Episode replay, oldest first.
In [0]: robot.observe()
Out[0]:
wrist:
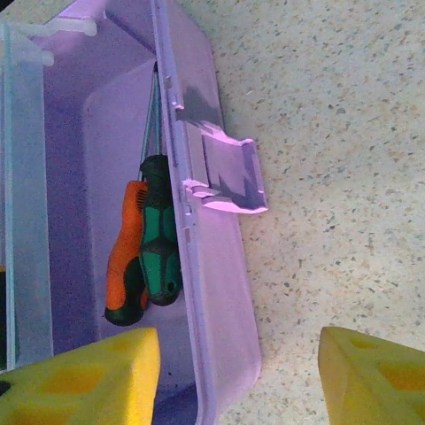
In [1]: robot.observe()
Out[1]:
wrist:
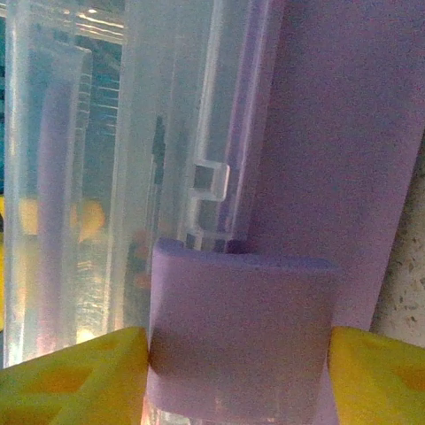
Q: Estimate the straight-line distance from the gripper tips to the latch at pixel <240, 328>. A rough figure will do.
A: Distance from the claw tips to the latch at pixel <240, 328> is estimated at 1 centimetre.
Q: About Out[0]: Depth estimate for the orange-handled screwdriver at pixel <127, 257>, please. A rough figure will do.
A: The depth of the orange-handled screwdriver at pixel <127, 257> is 24 centimetres.
